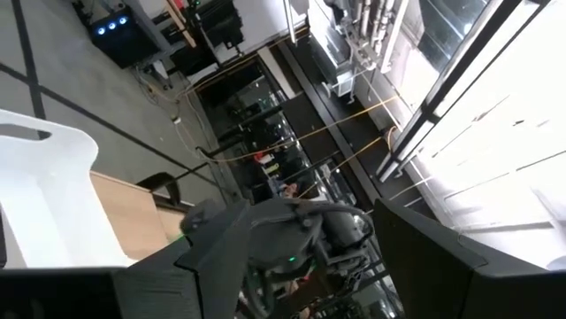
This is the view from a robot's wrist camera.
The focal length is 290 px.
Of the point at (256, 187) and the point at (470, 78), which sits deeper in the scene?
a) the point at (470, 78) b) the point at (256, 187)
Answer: b
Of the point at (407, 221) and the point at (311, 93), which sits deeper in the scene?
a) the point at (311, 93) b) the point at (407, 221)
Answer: a
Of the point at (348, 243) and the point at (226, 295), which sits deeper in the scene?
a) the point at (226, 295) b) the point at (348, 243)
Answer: b
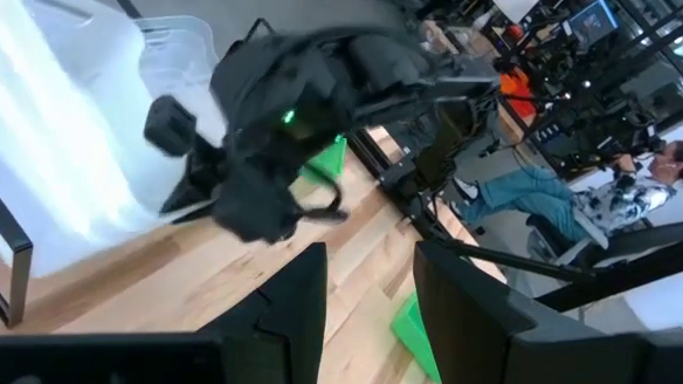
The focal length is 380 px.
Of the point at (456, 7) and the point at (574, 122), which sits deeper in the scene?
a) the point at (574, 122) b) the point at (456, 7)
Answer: b
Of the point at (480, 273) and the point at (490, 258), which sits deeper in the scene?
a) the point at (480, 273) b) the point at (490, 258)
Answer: b
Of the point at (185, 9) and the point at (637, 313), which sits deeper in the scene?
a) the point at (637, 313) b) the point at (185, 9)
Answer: a
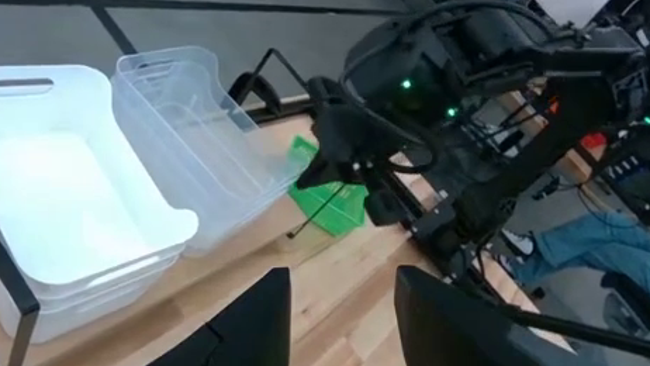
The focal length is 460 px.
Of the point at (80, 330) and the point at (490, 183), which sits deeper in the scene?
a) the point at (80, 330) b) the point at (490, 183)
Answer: b
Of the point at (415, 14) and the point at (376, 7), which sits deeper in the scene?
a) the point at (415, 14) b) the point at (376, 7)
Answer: b
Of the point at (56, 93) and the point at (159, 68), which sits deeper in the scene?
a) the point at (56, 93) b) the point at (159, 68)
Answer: b
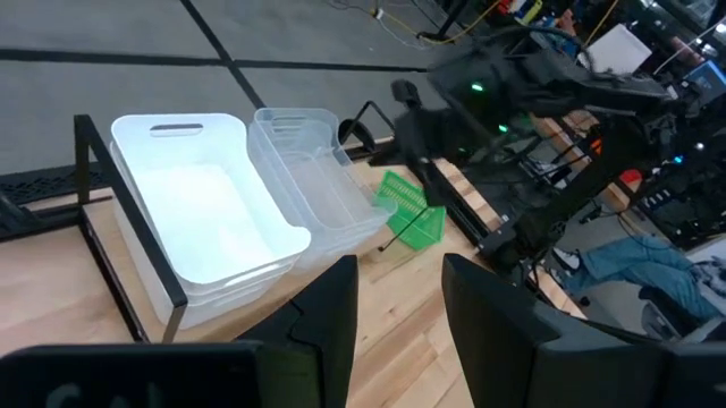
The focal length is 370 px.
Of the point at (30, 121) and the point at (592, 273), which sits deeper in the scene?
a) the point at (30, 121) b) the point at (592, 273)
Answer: b
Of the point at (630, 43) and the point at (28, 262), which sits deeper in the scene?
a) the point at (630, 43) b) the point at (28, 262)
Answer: a
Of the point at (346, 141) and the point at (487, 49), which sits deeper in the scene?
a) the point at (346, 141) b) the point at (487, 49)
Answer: a
